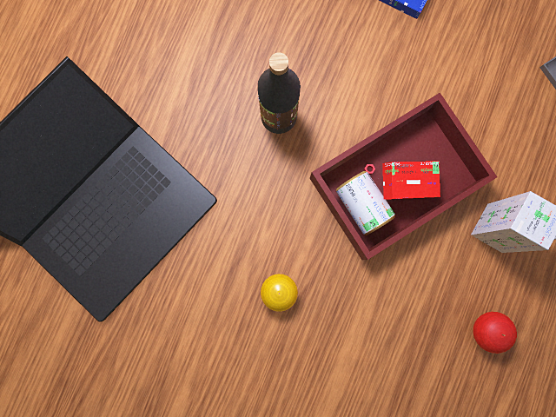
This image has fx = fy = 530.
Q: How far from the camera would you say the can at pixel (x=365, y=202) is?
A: 1027 millimetres.
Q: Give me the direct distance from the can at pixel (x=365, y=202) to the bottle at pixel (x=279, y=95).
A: 274 millimetres.
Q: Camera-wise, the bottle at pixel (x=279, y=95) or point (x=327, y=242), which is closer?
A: The bottle at pixel (x=279, y=95).
